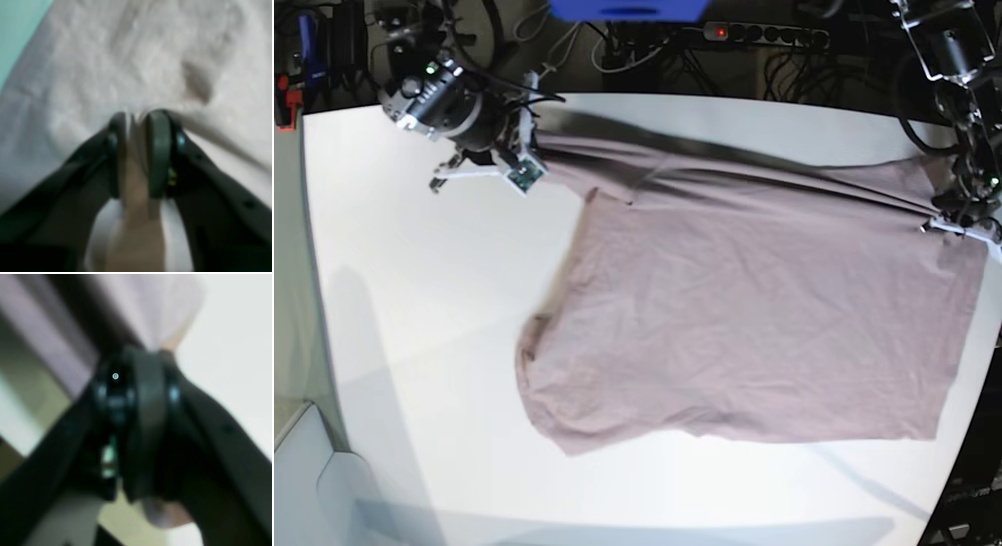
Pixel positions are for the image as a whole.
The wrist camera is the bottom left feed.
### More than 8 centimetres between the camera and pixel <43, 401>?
Yes

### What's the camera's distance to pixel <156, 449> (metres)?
0.097 metres

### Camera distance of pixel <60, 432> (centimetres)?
8.5 centimetres

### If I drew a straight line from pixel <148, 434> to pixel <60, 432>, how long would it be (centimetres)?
2.3 centimetres

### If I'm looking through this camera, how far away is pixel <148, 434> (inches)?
3.7 inches

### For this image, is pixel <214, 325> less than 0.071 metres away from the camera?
No

